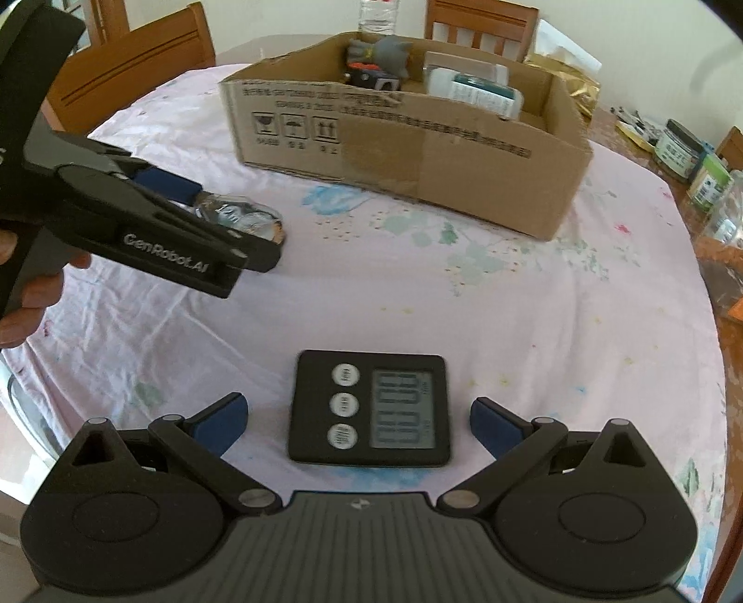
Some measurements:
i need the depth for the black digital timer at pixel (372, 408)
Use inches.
Roughly 5.6 inches.
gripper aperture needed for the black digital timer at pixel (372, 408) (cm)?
It's about 6.8 centimeters across.
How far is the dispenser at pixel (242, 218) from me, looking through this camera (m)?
I'd estimate 0.194 meters.
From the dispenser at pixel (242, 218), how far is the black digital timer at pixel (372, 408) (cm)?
Best guess: 13.5 centimeters.
